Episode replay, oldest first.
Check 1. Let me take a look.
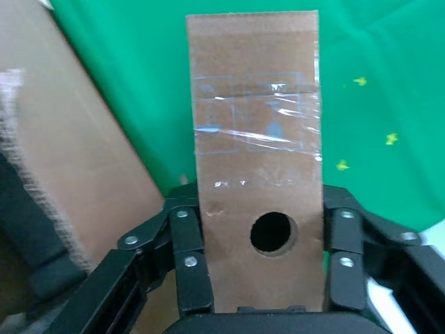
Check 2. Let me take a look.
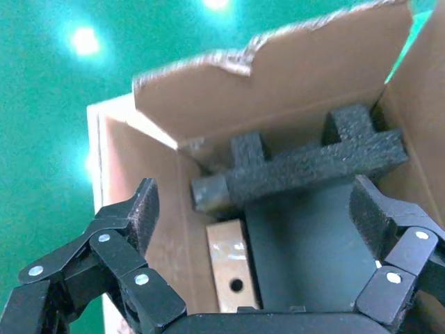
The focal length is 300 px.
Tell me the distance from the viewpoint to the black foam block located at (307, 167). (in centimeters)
30.0

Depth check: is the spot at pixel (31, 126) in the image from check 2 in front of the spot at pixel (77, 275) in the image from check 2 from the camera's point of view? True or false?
false

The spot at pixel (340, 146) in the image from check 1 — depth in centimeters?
37.0

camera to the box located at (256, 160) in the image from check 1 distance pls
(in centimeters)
12.3

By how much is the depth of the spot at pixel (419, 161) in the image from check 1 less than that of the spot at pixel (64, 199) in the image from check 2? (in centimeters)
9.6

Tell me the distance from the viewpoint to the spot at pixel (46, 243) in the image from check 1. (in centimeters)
37.1

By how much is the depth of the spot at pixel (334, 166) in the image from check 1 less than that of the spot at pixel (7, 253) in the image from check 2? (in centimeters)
11.1

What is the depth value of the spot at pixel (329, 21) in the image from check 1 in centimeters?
34.2

